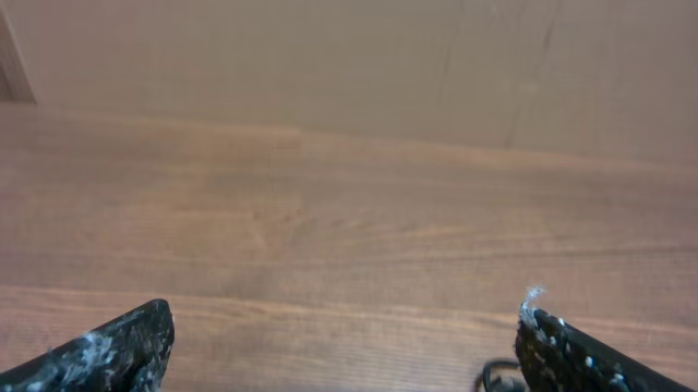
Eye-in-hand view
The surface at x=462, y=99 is 75 mm above the table.
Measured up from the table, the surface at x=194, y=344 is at 0 mm.
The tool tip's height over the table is 165 mm.
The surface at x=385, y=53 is 135 mm above the table.
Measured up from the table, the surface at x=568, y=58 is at 156 mm.
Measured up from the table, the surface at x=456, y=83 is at 101 mm.
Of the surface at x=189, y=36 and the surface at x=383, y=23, the surface at x=189, y=36 is lower.
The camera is 245 mm above the table.
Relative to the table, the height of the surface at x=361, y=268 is 0 mm.
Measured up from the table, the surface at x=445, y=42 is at 160 mm.
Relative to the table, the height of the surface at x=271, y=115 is 16 mm.
